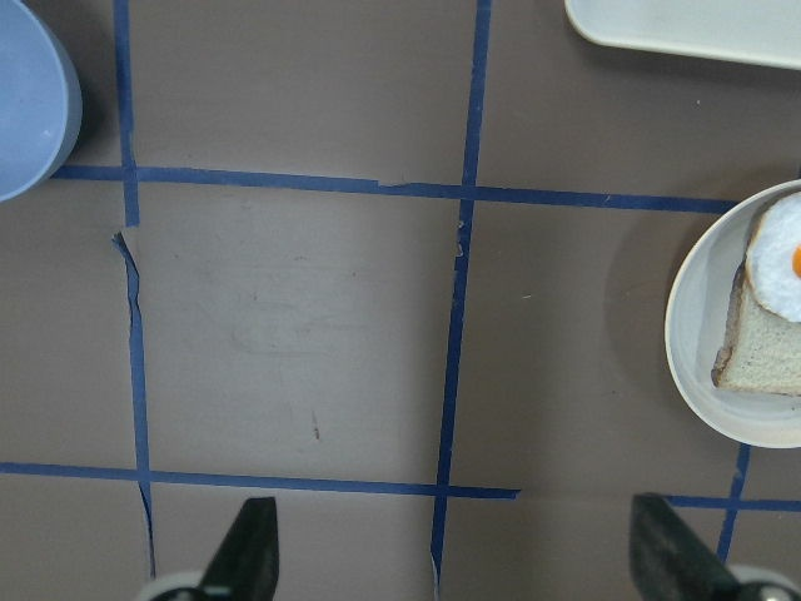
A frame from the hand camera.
In the left-right direction, the bread is displaced from the claw by 0.25m to the right.
In camera coordinates, the bread has a depth of 0.43m.
